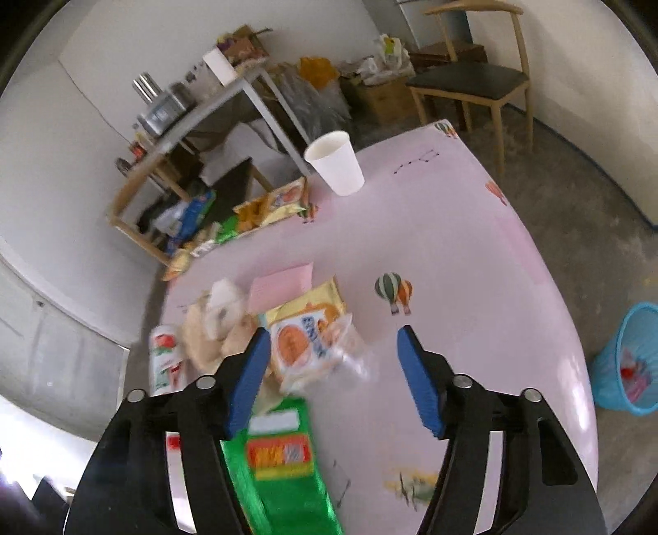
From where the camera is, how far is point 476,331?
200mm

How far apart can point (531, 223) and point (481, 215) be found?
0.632 meters

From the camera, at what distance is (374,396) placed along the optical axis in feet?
0.687

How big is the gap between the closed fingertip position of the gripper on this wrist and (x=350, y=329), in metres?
0.121

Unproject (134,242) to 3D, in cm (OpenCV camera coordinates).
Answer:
(-170.7, -23.5, 162.5)

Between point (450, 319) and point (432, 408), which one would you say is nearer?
point (432, 408)

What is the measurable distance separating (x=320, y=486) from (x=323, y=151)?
16.28 inches

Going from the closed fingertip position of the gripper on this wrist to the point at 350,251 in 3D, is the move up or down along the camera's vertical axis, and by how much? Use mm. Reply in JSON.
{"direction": "up", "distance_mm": 60}

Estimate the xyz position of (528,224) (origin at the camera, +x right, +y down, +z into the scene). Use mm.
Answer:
(640, -155, 664)

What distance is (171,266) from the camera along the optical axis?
0.515 metres

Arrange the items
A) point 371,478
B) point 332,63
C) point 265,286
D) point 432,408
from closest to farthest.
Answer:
point 432,408 → point 371,478 → point 265,286 → point 332,63

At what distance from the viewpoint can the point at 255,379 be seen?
0.089m

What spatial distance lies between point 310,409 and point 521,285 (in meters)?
0.243

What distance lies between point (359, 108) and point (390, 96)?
35.1 cm

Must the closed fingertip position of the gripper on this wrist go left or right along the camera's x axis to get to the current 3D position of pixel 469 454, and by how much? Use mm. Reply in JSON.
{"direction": "right", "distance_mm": 32}

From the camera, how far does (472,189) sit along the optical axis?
11.35 inches

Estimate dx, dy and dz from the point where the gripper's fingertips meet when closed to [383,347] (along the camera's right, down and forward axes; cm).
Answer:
(4.3, 3.7, 10.4)

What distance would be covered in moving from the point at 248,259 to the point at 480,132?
4.094ft

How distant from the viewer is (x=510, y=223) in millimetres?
246

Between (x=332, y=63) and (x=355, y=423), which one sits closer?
(x=355, y=423)

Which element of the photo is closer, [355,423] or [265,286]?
[355,423]

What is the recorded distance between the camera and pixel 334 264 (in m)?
0.317

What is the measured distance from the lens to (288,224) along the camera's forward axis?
0.409 meters

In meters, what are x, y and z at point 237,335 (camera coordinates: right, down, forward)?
(-0.111, 0.072, 0.260)

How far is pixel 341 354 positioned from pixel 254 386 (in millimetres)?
168

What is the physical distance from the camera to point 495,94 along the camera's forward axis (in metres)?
0.496

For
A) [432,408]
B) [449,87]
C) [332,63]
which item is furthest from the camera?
[332,63]
